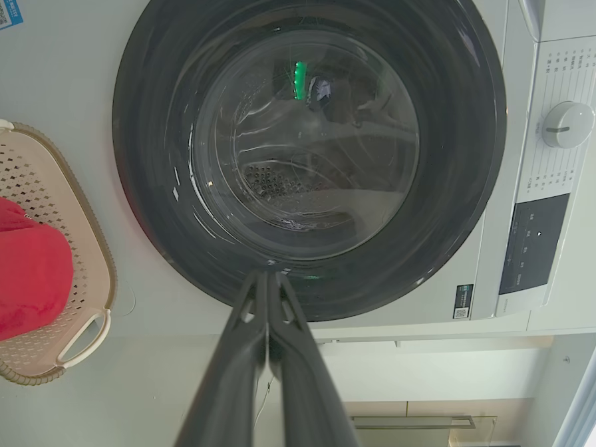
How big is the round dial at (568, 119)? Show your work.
Physical size ≈ 5.7 cm
Edges: (566, 148), (571, 101)
Apparent size = √((571 - 566)² + (148 - 101)²) = 47 px
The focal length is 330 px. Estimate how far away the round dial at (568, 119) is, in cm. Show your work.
Distance = focal length × physical size / apparent size = 330 × 5.7 / 47 = 40.0 cm
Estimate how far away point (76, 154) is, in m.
0.429
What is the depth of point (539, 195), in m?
0.452
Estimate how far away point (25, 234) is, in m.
0.373
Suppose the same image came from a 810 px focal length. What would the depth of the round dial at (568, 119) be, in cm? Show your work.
Distance = focal length × physical size / apparent size = 810 × 5.7 / 47 = 98.2 cm
